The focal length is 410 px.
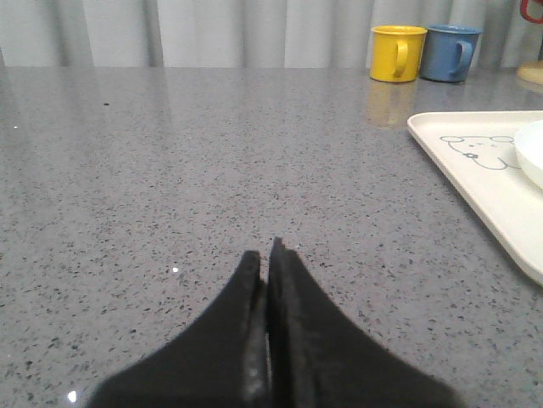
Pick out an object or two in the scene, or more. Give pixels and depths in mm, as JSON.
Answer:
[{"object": "tray", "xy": [484, 191], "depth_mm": 308}]

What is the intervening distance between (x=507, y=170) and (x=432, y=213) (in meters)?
0.10

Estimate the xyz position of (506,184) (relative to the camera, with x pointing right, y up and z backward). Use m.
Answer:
(0.178, 0.001, -0.319)

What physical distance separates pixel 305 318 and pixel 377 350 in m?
0.02

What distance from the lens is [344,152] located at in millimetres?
378

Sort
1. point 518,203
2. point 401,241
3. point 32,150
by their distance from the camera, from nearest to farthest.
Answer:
point 401,241, point 518,203, point 32,150

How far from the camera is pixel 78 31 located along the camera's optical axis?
68.9 centimetres

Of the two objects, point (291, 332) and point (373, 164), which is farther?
point (373, 164)

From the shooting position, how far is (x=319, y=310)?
8.5 centimetres

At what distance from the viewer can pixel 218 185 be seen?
1.049 ft

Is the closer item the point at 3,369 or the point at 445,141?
the point at 3,369

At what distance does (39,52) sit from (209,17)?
11.68 inches

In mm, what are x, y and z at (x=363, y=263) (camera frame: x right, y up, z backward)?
(52, -44, -236)

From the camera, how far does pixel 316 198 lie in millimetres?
302

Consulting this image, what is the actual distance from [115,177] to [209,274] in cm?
15.1

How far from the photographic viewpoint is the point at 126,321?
19.7cm

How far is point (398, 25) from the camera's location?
0.67m

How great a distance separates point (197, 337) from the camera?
7.4 cm
